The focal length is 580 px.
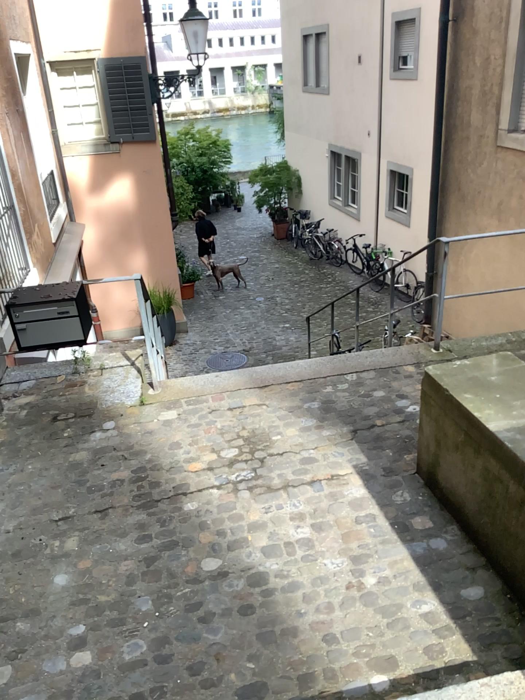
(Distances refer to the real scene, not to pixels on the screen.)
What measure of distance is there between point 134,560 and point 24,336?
1613 mm

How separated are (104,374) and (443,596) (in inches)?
116

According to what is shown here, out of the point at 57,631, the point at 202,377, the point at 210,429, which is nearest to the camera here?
the point at 57,631

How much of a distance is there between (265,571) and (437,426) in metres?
1.10

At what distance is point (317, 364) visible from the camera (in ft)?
14.6

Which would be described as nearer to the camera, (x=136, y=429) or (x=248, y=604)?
(x=248, y=604)

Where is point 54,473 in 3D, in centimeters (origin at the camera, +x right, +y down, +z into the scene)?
(-122, 77, 341)

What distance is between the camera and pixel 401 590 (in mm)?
2512

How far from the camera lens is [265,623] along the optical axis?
2406 mm

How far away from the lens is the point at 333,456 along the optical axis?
3404mm

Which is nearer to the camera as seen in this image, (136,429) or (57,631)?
(57,631)

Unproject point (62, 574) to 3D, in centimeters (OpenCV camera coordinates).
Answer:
(-93, 109, 271)

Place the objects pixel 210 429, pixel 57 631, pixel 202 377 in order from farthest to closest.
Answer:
pixel 202 377 > pixel 210 429 > pixel 57 631

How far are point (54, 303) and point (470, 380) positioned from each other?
2.44m

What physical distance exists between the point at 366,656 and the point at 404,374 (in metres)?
2.33

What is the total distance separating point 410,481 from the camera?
316 centimetres

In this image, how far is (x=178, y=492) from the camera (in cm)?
320

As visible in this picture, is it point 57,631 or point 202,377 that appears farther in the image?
point 202,377

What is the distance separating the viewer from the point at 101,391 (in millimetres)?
4254

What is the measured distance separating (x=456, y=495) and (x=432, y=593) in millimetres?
521

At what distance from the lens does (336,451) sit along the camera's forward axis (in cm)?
345

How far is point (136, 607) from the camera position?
8.26 feet

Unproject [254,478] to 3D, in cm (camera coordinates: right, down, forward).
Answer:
(-4, 77, 327)
